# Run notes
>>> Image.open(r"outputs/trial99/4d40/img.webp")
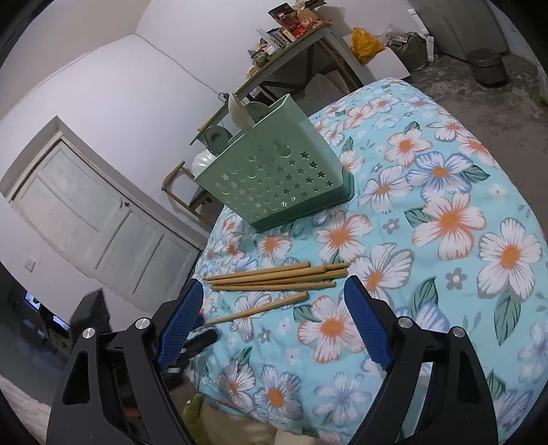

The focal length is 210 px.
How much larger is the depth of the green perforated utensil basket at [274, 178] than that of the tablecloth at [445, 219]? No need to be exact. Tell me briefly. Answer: By about 5 inches.
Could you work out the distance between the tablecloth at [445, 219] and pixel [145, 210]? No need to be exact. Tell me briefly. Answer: Around 80 inches.
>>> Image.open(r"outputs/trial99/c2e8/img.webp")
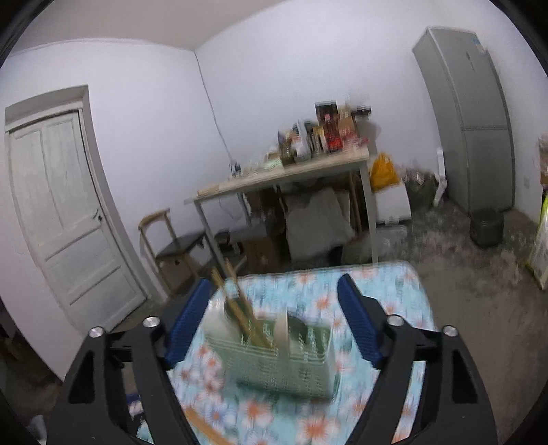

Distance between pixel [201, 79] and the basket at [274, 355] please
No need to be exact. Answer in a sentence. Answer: I'd say 122 inches.
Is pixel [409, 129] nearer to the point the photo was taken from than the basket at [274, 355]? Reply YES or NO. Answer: NO.
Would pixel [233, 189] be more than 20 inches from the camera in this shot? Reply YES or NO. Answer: YES.
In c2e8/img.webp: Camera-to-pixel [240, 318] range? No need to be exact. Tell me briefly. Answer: 11 inches, roughly.
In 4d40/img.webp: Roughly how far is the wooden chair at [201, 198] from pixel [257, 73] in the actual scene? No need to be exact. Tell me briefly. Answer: Straight line: 40 inches.
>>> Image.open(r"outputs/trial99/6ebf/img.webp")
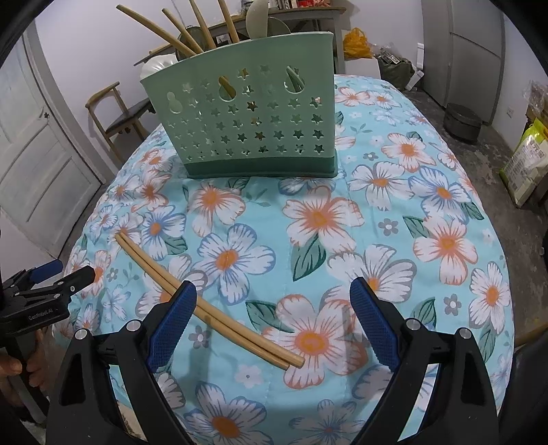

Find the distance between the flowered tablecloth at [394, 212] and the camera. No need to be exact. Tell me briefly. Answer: Close to 6 inches.
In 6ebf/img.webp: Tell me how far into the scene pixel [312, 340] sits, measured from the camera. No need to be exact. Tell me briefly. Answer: Around 5 inches.
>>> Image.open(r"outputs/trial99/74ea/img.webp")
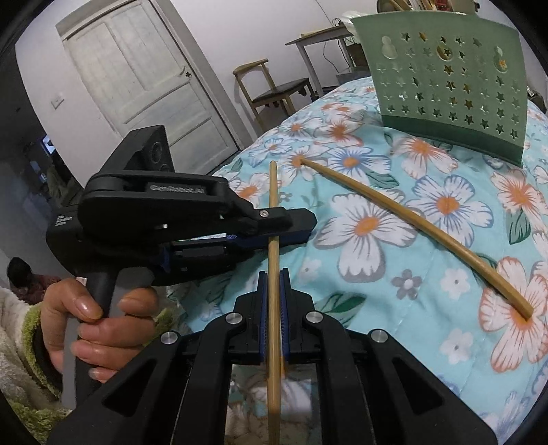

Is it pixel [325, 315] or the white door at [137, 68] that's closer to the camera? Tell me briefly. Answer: pixel [325, 315]
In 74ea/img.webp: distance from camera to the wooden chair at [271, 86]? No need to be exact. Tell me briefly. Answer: About 59 inches.
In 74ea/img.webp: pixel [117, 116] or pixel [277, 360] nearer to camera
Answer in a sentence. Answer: The closer one is pixel [277, 360].
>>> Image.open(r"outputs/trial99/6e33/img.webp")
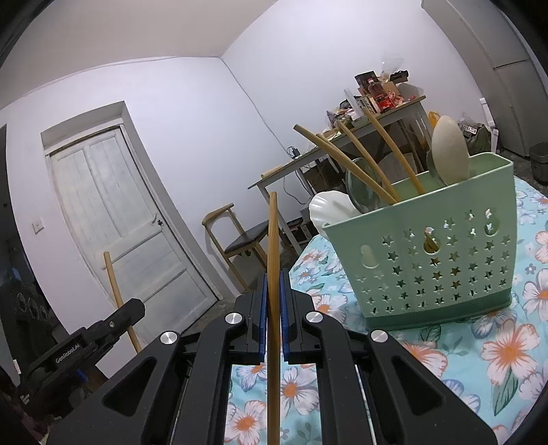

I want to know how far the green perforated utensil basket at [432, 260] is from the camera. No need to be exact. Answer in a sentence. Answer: Its depth is about 5 inches.
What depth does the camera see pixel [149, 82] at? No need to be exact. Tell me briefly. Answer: Somewhere near 59 inches.
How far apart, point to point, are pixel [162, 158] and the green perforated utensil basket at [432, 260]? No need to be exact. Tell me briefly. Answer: approx 72 inches
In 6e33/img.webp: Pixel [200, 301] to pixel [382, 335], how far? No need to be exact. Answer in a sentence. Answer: My estimate is 75 inches.
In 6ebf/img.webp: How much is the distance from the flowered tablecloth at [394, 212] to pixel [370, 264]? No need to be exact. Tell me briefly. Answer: Roughly 2 inches in a straight line.
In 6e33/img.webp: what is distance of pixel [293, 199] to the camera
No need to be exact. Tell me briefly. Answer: About 90 inches from the camera.
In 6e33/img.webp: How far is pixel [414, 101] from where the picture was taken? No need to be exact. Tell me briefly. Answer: About 24 inches from the camera.
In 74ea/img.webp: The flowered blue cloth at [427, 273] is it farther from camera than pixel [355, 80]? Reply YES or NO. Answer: NO.
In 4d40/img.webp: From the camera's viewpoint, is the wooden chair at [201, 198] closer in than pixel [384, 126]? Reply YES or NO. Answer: NO.
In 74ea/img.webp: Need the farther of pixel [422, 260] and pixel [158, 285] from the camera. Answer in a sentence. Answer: That would be pixel [158, 285].
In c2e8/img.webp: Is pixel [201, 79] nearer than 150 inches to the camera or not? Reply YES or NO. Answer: YES.
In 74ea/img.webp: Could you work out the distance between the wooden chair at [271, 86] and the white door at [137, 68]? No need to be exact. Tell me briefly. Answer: Around 45 inches.
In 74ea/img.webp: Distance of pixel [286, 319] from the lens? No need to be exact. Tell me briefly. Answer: Close to 3 inches.
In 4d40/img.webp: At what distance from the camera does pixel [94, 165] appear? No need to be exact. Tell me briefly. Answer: Estimated at 53 inches.
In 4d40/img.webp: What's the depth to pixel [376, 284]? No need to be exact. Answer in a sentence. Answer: It's 6 inches away.
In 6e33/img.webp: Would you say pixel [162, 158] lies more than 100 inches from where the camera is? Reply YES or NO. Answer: NO.
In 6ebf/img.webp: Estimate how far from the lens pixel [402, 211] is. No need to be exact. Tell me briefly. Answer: Close to 6 inches.
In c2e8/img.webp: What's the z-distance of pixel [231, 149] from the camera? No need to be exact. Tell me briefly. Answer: 100 inches from the camera.
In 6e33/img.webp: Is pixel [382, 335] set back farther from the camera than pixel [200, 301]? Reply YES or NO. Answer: NO.
